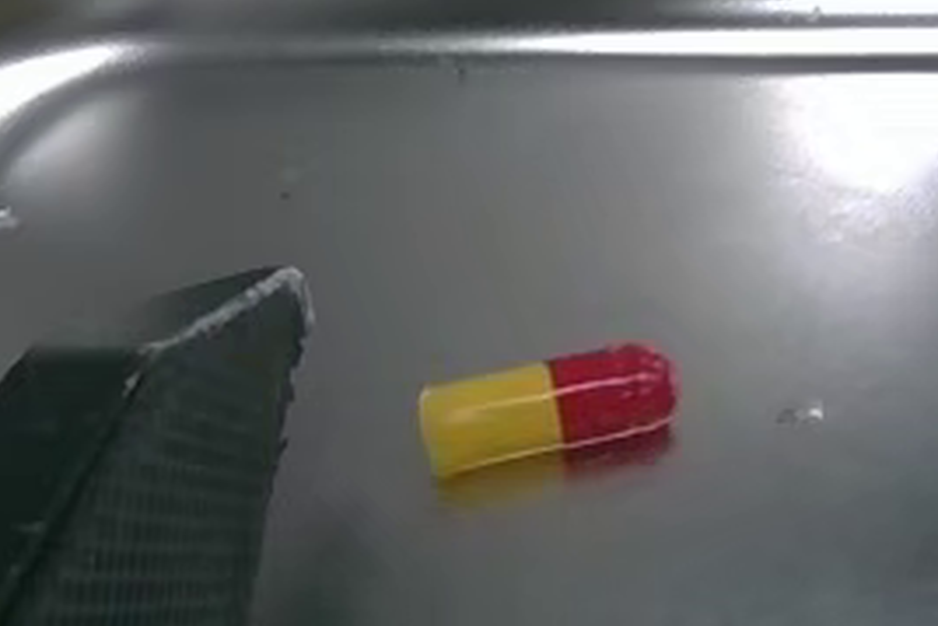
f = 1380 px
1. The red-yellow capsule — how long is it?
around 21 mm
2. how far the red-yellow capsule seen at x=572, y=403 from the tray seen at x=883, y=61
around 52 mm
